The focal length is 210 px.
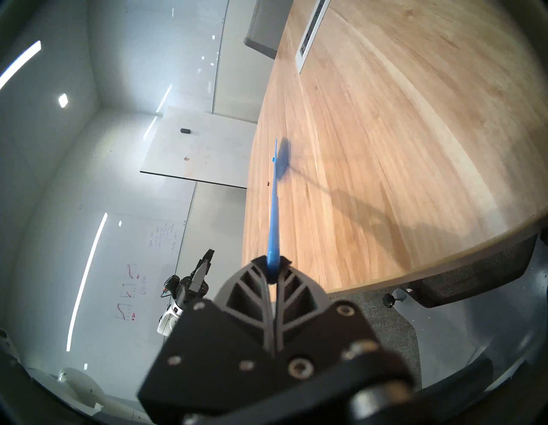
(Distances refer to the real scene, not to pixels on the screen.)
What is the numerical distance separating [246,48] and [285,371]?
303.7 cm

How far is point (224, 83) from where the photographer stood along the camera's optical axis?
2.692 m

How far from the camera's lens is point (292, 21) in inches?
26.62

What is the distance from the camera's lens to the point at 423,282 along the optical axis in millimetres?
813

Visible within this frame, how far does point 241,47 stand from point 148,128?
5.598 ft

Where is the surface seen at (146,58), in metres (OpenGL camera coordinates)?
(-1.619, 1.923, -2.334)

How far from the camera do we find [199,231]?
2.285 metres

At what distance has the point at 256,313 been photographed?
0.279 ft

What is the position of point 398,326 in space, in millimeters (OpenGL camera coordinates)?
(594, -561, -877)

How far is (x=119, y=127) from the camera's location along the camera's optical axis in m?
2.703

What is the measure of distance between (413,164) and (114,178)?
9.677 feet

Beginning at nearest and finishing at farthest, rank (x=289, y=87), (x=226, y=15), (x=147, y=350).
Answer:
(x=289, y=87), (x=147, y=350), (x=226, y=15)

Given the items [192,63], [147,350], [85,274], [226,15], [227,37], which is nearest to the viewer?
[147,350]

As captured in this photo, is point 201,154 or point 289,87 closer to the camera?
point 289,87

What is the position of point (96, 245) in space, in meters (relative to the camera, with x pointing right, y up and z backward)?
(-1.776, -0.389, -1.875)

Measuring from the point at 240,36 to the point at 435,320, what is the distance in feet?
9.992

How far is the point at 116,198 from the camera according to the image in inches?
86.11

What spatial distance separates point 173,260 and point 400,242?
224.4 cm

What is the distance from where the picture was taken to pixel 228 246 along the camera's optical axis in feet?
7.551

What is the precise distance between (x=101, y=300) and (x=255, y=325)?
2.377 metres

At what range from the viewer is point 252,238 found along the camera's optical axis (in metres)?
0.771

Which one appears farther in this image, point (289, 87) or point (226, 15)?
point (226, 15)

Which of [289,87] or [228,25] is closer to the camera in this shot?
[289,87]
